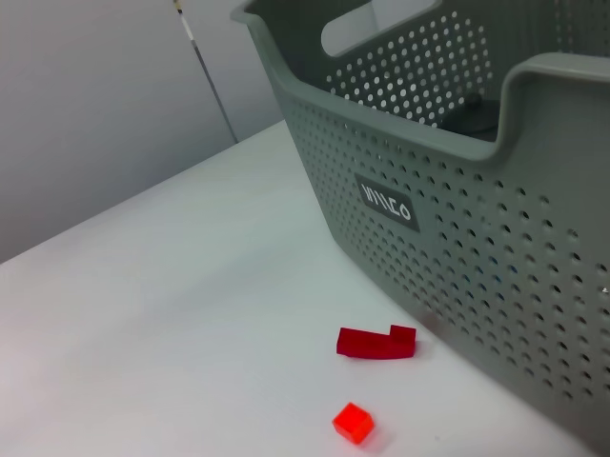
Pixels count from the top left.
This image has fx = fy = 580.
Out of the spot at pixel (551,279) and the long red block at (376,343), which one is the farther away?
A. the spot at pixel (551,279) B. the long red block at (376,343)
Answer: B.
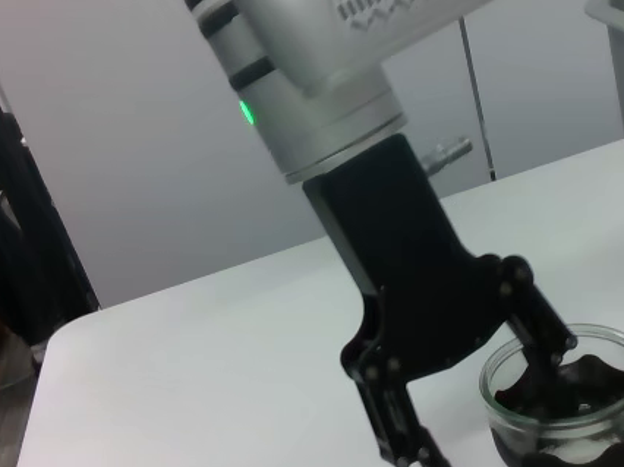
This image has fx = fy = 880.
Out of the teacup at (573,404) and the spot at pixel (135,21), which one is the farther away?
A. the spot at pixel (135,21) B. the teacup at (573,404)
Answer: A.
